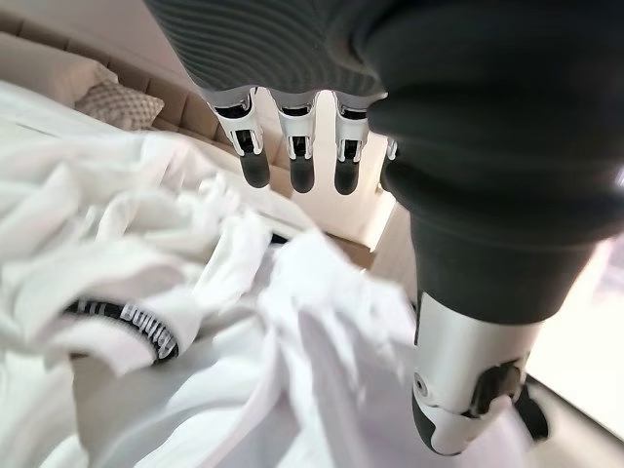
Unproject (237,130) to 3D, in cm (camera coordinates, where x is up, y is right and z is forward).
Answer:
(5.5, -3.7, 14.0)

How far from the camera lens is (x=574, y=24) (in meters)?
0.04

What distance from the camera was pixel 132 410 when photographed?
0.386 feet

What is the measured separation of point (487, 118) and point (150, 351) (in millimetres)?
153

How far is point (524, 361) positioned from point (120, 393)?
14.4cm

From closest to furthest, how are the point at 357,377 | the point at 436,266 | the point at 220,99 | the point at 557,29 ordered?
the point at 557,29, the point at 436,266, the point at 220,99, the point at 357,377

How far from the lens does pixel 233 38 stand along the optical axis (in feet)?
0.22

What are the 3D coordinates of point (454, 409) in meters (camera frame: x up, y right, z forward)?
(-0.039, 0.033, 0.074)

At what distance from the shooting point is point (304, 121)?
14.5 centimetres

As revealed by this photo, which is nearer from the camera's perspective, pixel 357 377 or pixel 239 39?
pixel 239 39

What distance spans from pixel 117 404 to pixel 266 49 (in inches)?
5.38

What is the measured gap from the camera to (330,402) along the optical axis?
0.464ft

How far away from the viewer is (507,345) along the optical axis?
6.2 centimetres

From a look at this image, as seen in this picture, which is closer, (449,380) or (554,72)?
(554,72)

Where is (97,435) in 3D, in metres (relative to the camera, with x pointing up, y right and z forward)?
(-0.066, -0.079, 0.108)

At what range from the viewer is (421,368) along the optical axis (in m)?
0.08

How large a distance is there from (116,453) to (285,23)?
0.465ft

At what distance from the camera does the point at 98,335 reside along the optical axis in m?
0.13

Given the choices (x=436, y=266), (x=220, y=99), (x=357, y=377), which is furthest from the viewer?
(x=357, y=377)

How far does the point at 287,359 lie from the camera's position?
152 mm

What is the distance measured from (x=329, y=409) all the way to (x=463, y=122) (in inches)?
5.14

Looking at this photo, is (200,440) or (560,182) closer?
(560,182)

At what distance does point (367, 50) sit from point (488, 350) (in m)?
0.06
